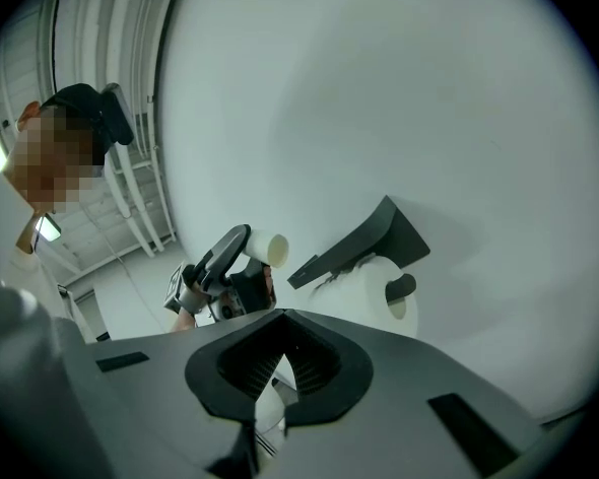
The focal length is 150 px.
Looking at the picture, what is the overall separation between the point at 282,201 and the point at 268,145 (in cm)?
11.2

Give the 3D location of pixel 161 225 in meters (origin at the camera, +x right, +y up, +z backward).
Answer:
(-1.860, 0.168, -1.629)

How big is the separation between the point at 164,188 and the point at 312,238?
1.72 m

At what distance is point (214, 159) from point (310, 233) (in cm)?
38.1

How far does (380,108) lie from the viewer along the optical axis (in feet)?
0.44

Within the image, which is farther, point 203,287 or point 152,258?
point 152,258

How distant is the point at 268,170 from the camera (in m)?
0.28

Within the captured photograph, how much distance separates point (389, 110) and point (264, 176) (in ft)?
0.80

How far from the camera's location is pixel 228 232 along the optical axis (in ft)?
0.65

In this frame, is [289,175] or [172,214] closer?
[289,175]

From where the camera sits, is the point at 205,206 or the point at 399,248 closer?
the point at 399,248

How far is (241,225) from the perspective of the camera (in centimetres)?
19.7

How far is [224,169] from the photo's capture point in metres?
0.38

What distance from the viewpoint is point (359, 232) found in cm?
13.1

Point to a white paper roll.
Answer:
(373, 295)

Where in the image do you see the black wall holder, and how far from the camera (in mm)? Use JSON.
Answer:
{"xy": [367, 238], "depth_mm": 128}

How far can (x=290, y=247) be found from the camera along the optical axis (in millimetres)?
342

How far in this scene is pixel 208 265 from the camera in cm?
18.5

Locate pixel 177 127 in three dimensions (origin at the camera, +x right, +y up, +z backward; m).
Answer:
(-0.595, 0.549, -0.511)
